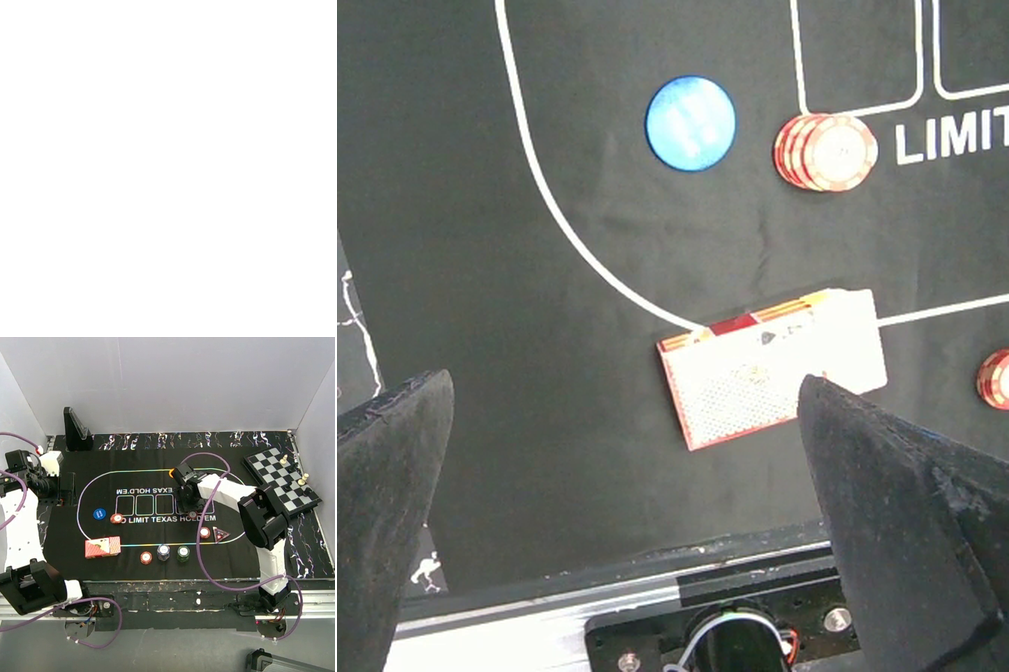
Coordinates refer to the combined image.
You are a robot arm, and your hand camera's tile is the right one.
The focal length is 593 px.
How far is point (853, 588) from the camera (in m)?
0.115
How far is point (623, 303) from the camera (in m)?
0.345
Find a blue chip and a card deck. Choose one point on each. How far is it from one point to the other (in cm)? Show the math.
Blue chip: pixel (690, 122), depth ≈ 31.8 cm
Card deck: pixel (773, 383), depth ≈ 34.5 cm
Gap across the image ≈ 15.2 cm
Depth gap = 34.5 − 31.8 = 2.7 cm
Straight-line distance = √(gap across the image² + depth gap²) = √(15.2² + 2.7²) = 15.4 cm
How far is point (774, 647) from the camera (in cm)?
37.8
